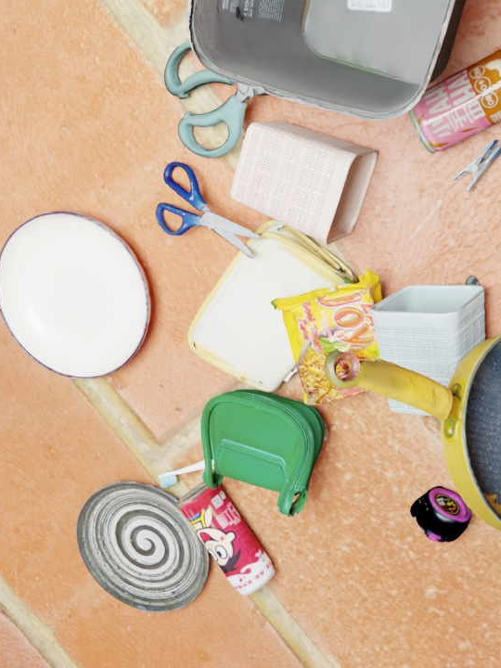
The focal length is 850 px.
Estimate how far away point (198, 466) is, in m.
0.958
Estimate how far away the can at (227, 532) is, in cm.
99.0
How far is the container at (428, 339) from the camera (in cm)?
83.5
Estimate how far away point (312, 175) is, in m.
0.784
